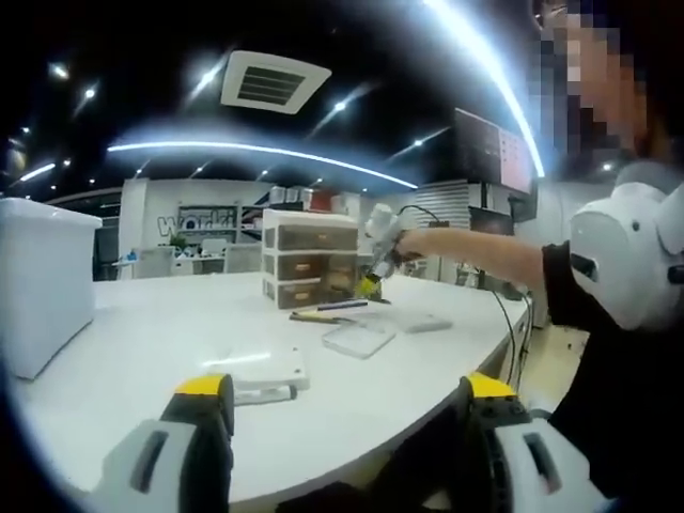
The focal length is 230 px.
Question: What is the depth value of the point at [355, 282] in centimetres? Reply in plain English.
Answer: 63.9 centimeters, roughly.

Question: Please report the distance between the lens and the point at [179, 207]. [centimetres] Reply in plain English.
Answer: 395.0 centimeters.

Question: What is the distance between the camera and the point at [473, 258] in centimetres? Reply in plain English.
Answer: Estimated at 38.3 centimeters.

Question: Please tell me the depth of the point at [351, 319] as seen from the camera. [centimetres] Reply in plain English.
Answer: Maybe 49.6 centimeters.

